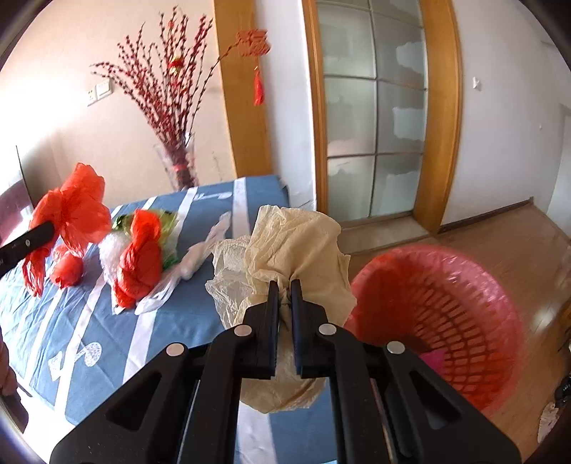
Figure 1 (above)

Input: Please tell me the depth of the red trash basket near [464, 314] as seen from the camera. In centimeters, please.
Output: 27.2 cm.
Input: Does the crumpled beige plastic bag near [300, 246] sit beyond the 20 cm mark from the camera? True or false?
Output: False.
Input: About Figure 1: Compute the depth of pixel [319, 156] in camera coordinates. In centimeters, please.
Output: 94.8 cm.
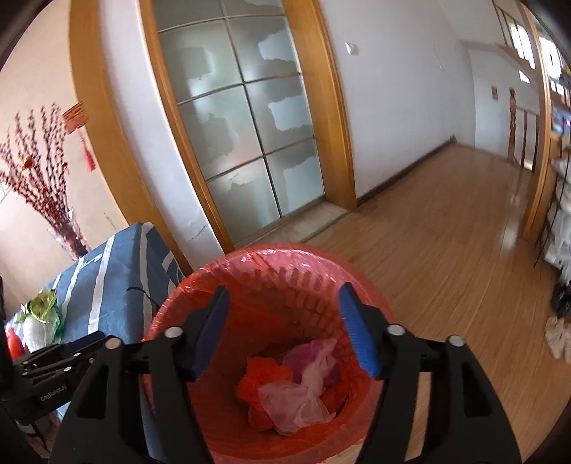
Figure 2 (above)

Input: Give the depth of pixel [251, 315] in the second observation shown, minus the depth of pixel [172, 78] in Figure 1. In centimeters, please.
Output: -6.5 cm.
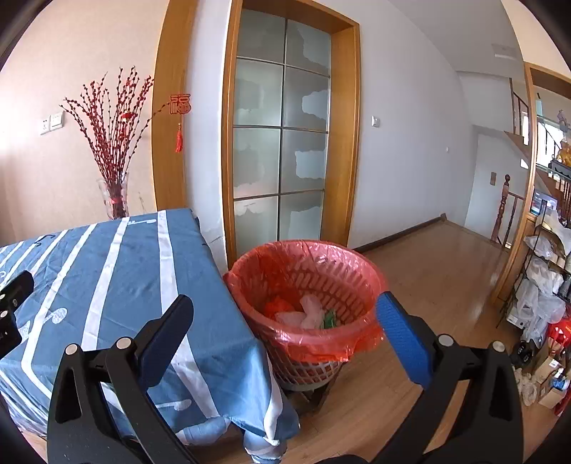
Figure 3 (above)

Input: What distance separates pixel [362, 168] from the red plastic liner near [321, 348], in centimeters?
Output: 164.7 cm.
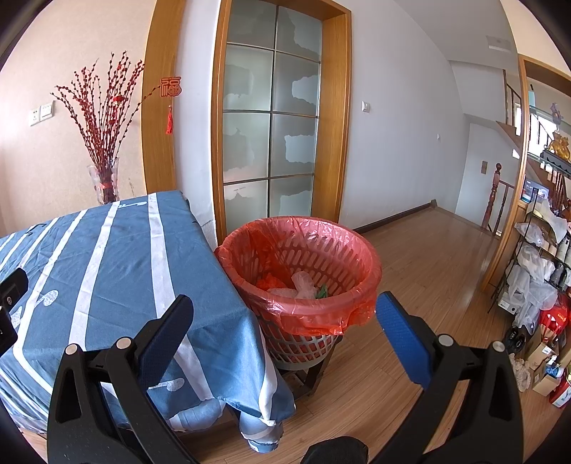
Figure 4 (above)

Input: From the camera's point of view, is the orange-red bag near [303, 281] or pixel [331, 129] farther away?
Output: Pixel [331, 129].
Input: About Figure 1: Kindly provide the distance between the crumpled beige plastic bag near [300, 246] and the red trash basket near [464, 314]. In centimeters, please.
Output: 36.8 cm.
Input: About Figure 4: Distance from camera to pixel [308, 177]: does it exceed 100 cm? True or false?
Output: True.
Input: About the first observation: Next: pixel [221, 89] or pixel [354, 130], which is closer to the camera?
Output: Pixel [221, 89].
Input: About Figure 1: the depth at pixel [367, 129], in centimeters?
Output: 121.1 cm.
